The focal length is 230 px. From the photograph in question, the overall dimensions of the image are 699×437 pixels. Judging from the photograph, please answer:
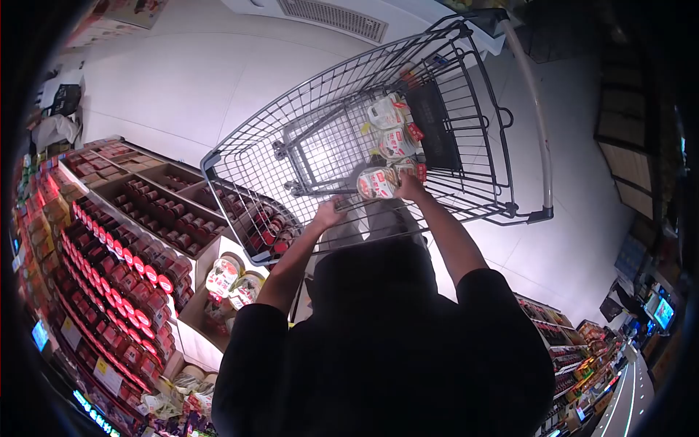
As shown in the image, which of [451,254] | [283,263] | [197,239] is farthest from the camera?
[197,239]

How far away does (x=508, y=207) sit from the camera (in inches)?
18.05

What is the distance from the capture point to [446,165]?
1.960 feet

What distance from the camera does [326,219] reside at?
61.1 centimetres

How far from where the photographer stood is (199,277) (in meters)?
0.665

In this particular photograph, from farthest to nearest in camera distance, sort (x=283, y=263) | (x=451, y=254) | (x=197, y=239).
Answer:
(x=197, y=239), (x=283, y=263), (x=451, y=254)

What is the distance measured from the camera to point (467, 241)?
38.8 centimetres

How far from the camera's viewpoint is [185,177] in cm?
108.6

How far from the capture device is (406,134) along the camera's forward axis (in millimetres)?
659

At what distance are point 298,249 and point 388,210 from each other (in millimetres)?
339

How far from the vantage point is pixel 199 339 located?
1.791 ft

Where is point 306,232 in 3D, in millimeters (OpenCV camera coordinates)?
(-123, 14, 558)

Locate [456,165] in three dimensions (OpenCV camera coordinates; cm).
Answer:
(28.4, -17.3, 56.6)

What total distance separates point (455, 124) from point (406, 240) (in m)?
0.335

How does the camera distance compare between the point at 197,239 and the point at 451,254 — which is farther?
the point at 197,239

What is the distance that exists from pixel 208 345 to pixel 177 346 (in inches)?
8.01

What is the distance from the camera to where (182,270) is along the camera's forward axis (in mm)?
549

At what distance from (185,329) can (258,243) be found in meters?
0.411

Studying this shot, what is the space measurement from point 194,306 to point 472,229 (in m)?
1.936

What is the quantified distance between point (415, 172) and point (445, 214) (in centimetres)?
27.7

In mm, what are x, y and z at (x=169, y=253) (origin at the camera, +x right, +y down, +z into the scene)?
(-616, 87, 556)

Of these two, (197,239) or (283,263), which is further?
(197,239)
